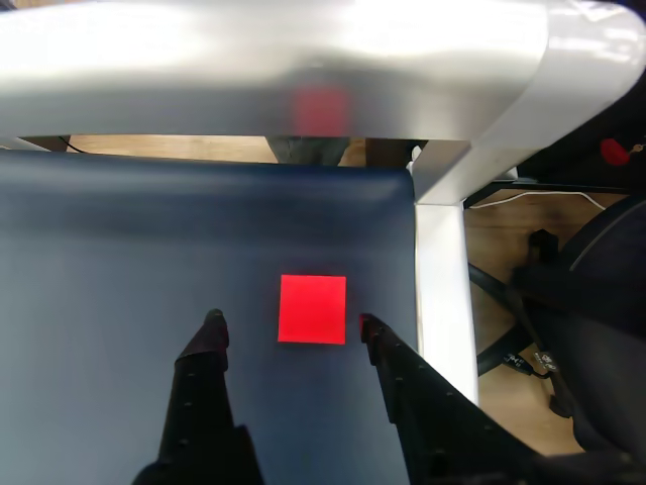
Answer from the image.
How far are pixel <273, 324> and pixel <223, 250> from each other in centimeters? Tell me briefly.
Estimated: 4.3 cm.
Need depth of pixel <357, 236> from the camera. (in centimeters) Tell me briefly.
Pixel <357, 236> sits about 22.5 cm away.
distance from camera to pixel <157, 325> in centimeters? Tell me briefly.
Roughly 21.2 cm.
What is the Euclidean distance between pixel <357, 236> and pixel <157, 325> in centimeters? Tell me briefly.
Just about 10.8 cm.
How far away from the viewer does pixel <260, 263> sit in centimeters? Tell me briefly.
It's about 22.0 cm away.
